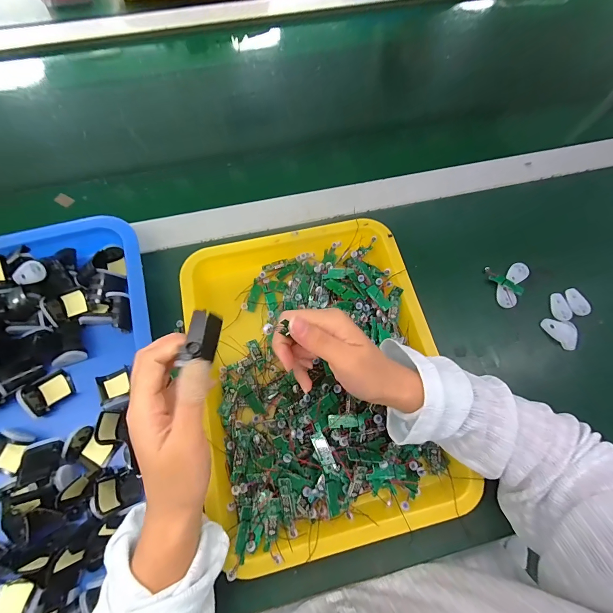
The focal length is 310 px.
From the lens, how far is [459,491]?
0.967 feet

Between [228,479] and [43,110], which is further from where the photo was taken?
[43,110]

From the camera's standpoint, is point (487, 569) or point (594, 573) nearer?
point (594, 573)

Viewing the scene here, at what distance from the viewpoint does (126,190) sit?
18.36 inches

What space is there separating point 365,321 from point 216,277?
0.607ft

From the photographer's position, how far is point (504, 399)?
265 mm

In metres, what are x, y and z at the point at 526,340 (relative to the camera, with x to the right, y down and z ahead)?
(0.266, 0.041, 0.377)

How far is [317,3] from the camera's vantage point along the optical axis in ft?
2.151

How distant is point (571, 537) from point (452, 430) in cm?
10.6

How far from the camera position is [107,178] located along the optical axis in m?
0.469

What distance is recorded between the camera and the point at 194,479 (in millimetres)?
201

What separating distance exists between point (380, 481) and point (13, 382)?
39.0 centimetres

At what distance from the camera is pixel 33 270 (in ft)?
1.118

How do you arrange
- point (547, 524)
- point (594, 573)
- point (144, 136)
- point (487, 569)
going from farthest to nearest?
point (144, 136), point (487, 569), point (547, 524), point (594, 573)

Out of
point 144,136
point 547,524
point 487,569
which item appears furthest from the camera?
point 144,136

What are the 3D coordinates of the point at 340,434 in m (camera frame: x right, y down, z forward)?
(0.032, 0.121, 0.297)

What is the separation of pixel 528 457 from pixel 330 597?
0.220 meters

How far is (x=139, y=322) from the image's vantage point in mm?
336

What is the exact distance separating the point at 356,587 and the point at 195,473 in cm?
22.1

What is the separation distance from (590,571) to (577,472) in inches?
2.54

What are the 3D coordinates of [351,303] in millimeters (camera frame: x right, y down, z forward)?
(52, -3, 365)

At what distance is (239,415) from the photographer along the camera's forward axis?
0.336 metres

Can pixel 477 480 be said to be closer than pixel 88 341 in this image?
Yes
